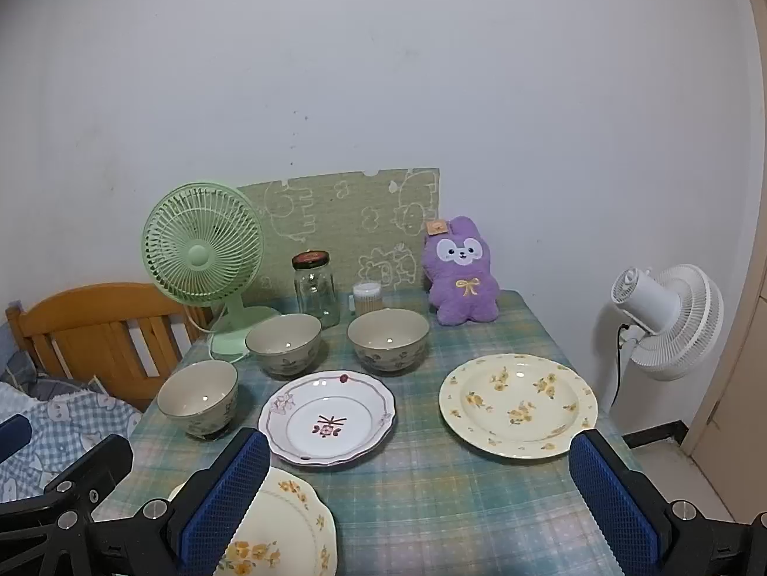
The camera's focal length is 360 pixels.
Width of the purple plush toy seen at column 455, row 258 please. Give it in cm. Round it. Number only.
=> 12
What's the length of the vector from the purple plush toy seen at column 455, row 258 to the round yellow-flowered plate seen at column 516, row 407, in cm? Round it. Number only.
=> 32
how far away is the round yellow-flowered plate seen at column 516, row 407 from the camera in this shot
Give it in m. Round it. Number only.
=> 0.46
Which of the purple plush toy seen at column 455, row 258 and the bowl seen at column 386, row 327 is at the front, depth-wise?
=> bowl
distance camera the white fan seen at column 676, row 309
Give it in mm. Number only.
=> 654
